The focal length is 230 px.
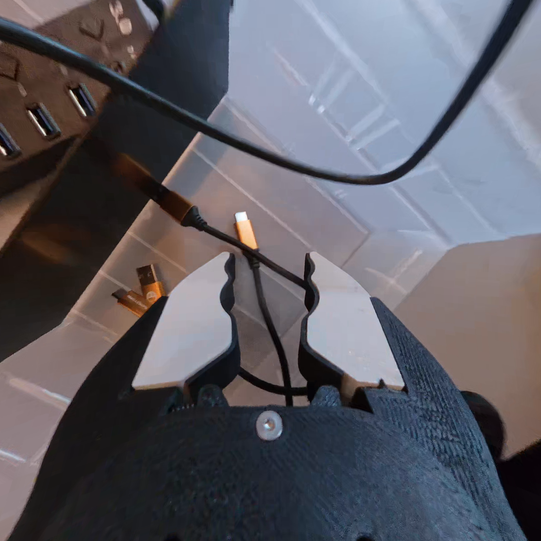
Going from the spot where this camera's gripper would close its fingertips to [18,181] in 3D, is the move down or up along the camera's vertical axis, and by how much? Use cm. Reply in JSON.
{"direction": "up", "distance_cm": 4.1}

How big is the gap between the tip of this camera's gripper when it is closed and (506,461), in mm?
370

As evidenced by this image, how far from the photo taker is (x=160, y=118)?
0.304 feet

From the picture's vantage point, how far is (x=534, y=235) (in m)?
0.18

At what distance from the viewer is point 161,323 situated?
80 mm

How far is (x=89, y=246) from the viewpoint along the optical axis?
0.377 ft

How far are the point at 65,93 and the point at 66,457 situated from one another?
0.15 m

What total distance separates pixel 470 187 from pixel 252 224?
114 mm

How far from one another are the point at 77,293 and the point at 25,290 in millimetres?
50

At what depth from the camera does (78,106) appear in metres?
0.11

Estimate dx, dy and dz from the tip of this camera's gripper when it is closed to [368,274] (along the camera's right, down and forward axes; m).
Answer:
(0.063, 0.011, 0.001)

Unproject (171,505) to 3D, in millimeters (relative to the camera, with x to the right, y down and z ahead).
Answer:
(-17, 41, 39)

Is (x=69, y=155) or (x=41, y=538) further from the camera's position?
(x=69, y=155)

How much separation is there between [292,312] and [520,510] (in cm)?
36.9

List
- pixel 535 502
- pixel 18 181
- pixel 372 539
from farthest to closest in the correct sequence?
pixel 535 502 → pixel 18 181 → pixel 372 539

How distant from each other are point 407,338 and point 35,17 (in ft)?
0.77

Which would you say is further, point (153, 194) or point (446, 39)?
point (153, 194)

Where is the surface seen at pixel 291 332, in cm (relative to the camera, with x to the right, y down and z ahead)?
(1.7, 5.0, 18.1)

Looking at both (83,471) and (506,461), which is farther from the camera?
(506,461)

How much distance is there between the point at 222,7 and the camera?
81mm

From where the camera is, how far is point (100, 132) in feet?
0.24

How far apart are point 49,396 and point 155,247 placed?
0.10 m

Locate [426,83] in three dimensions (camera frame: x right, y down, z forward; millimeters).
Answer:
(46, -55, 67)

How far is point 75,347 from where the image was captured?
14.7 centimetres

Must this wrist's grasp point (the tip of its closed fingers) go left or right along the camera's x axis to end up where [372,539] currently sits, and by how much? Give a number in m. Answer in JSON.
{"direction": "right", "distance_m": 0.017}

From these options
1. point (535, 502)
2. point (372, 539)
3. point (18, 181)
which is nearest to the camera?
point (372, 539)

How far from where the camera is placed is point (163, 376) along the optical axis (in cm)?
6.3
